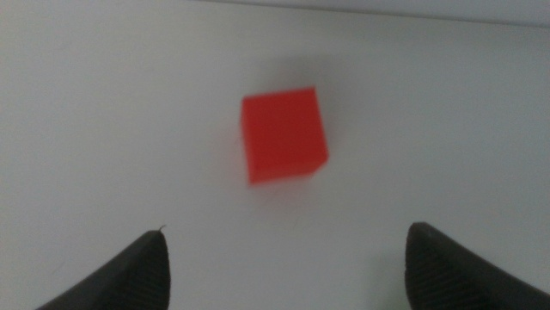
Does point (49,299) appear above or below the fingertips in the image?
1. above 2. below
2.
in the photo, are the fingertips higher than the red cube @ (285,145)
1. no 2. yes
1.
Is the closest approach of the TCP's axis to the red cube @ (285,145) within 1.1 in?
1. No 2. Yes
2.
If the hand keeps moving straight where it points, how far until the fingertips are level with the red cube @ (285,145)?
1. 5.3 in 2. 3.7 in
1.
